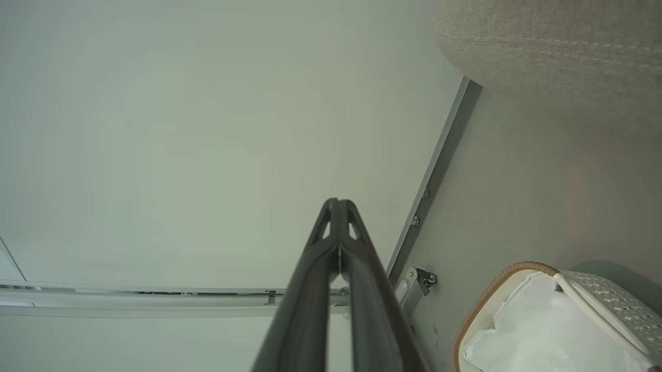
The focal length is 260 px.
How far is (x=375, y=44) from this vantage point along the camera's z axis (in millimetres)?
540

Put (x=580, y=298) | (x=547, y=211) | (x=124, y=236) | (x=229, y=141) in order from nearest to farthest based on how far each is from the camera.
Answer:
(x=580, y=298)
(x=547, y=211)
(x=229, y=141)
(x=124, y=236)

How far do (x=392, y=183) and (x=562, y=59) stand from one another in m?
0.573

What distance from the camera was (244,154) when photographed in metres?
0.623

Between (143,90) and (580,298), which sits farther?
(143,90)

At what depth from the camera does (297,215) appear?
0.740 m

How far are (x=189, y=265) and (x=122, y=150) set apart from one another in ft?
1.283

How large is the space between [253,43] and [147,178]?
1.364 feet

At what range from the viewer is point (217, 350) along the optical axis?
2.122 ft

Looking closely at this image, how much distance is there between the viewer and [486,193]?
604 millimetres

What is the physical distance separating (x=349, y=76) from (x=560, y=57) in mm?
450

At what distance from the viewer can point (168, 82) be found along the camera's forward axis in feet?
1.713

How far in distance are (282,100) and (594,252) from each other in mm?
635

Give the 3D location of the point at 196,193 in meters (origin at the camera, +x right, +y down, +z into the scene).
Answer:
(-0.352, 0.021, 0.657)

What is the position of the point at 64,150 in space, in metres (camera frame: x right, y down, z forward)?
(-0.606, -0.081, 0.547)

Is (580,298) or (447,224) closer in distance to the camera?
(580,298)

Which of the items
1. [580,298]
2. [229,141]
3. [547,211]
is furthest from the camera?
[229,141]

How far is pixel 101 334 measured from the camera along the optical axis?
636mm

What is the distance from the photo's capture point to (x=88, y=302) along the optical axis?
0.701 meters

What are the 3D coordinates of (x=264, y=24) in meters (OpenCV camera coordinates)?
(-0.132, -0.321, 0.496)

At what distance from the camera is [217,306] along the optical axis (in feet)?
2.598

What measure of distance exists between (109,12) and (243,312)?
0.784m
